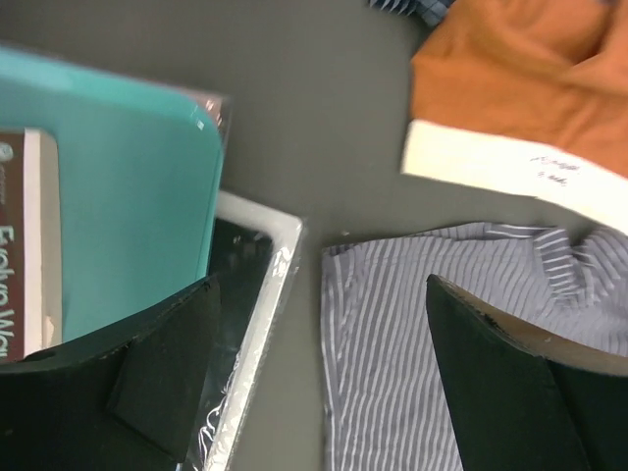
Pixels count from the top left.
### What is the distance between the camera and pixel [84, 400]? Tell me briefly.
Roughly 6.7 centimetres from the viewpoint.

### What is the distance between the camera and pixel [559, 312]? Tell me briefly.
Roughly 30.1 centimetres from the viewpoint.

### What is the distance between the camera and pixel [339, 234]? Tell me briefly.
Roughly 25.5 centimetres from the viewpoint.

